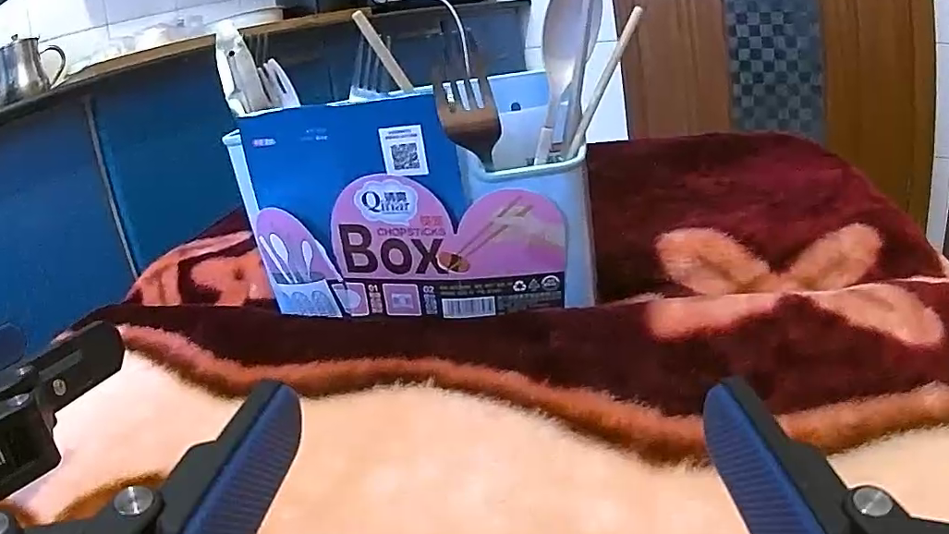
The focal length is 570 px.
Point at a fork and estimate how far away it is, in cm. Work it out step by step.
Position in the image: (464, 99)
Endpoints: (440, 124), (496, 107)
Span in pixels = sqrt((496 - 440)**2 + (124 - 107)**2) = 59 px
True span ~ 2.4 cm
Depth = focal length * true span / span in pixels = 570 * 2.4 / 59 = 23.2 cm
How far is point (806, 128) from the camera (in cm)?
130.5
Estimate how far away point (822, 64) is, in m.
1.222
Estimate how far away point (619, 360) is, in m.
0.225
